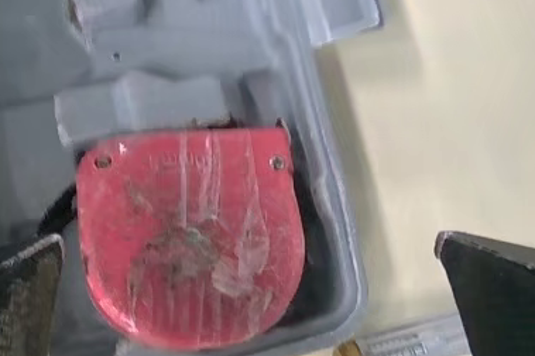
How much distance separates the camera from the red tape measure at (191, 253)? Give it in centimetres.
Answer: 14.7 cm
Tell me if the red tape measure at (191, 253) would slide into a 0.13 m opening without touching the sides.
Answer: yes
